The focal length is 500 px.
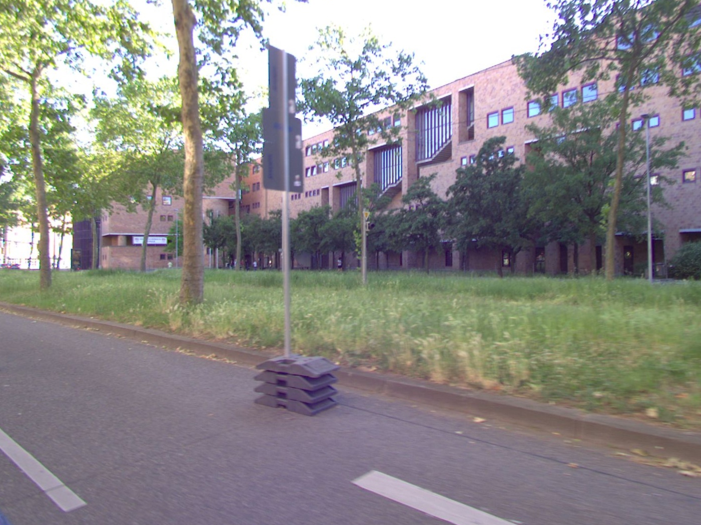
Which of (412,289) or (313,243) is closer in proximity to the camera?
(412,289)

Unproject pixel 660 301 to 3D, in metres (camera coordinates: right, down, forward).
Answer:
(7.41, 0.90, 11.71)

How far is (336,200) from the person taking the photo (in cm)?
7451

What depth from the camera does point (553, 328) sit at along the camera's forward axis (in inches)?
264

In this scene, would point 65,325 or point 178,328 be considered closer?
point 178,328

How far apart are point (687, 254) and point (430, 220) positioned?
16381 mm

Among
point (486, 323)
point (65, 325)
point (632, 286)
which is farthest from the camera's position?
point (632, 286)

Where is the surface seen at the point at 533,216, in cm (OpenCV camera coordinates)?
(1011, -245, 2718)

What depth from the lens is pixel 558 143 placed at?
28320mm

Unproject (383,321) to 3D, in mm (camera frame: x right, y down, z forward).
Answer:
(514, 885, 7736)

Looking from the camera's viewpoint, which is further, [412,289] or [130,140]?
[130,140]

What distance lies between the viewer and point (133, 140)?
41262 millimetres

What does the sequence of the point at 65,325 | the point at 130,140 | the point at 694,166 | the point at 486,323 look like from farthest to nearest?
the point at 130,140, the point at 694,166, the point at 65,325, the point at 486,323

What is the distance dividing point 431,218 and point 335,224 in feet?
36.4

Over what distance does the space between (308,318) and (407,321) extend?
5.88 ft

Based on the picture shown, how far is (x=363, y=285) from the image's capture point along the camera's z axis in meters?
20.1

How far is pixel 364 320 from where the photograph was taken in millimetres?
8172

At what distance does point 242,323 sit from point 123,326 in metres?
3.32

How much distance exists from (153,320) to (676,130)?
3909 centimetres

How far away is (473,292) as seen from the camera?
54.3 ft

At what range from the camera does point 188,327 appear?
30.5 ft

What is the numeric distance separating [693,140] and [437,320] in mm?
37418

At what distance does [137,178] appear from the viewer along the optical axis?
3696cm
